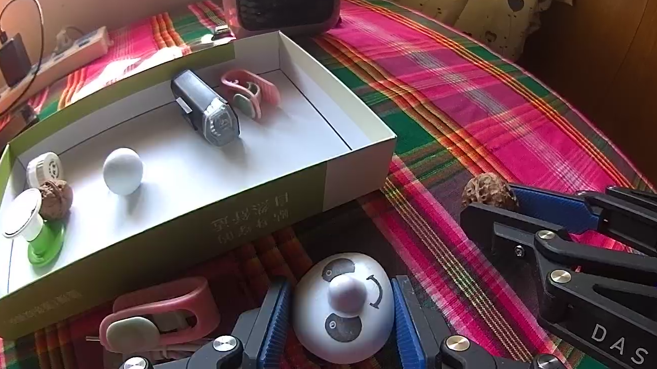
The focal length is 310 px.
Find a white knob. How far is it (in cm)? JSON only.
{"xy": [346, 289], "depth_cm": 10.3}
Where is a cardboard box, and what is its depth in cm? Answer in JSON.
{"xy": [243, 192], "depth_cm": 11.1}
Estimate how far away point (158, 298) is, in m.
0.102
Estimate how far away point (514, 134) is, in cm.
21.1
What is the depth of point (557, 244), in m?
0.090
